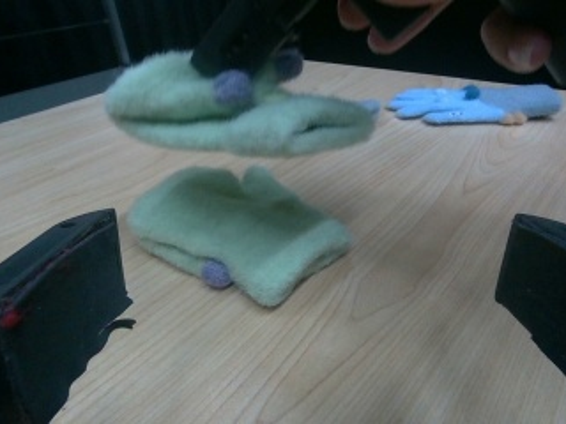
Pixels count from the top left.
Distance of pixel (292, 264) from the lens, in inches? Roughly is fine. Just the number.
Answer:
7
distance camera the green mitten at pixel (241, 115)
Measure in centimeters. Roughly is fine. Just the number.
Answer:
15
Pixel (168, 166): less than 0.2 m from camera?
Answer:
no
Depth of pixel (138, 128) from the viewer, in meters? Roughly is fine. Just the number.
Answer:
0.16
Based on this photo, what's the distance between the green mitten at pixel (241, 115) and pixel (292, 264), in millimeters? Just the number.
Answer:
68
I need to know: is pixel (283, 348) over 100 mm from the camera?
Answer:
yes
